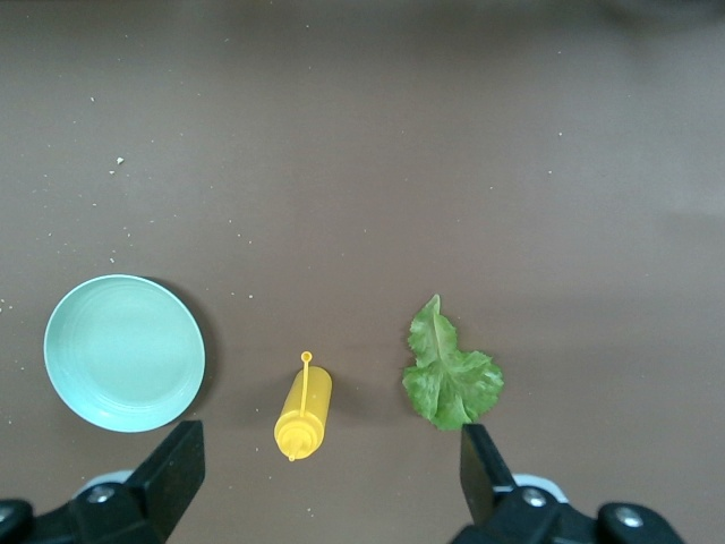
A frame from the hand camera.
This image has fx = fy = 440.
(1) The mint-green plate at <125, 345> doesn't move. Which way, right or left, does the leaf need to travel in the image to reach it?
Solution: Left
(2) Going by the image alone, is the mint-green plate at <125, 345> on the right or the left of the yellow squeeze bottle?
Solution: Left
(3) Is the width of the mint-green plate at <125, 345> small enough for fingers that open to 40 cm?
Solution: Yes
